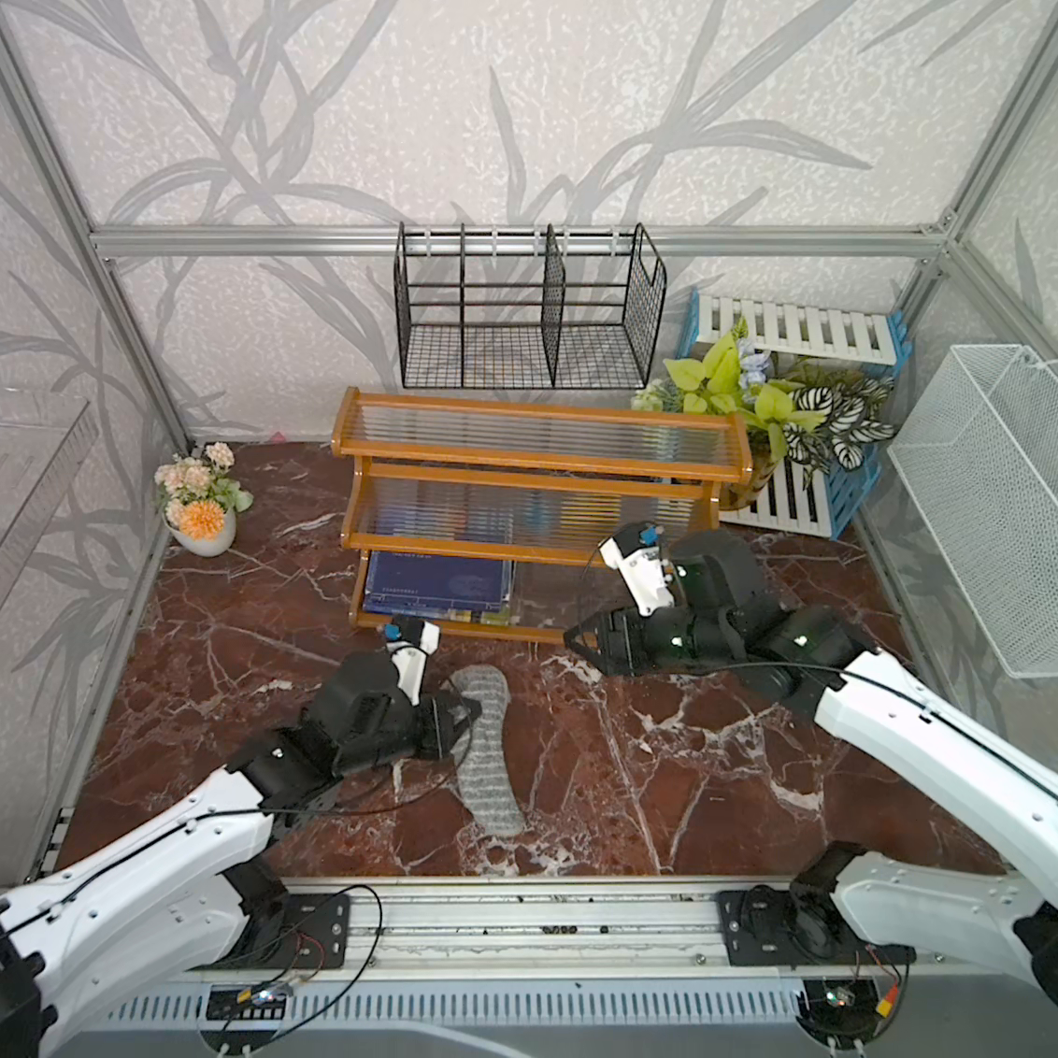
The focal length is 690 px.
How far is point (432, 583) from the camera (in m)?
0.994
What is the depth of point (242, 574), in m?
1.056
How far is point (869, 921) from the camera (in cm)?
61.8
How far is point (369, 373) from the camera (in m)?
1.163
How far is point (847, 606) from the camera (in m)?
1.020
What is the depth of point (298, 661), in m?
0.962
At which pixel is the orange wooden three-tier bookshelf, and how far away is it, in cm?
(463, 516), 107.6 cm
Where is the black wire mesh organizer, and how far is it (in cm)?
(509, 307), 107.2 cm
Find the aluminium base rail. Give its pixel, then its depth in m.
(601, 934), 0.762 m
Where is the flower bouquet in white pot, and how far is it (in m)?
(199, 497), 0.999 m
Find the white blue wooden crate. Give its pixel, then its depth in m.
(820, 498), 1.129 m
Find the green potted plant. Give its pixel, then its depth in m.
(730, 376), 0.943 m
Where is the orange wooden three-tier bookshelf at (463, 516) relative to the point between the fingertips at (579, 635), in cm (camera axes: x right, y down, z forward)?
-13.6, -12.3, 31.7
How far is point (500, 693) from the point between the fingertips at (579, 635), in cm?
13.3
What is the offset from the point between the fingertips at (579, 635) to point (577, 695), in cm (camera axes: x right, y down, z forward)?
2.2, 11.6, 17.2
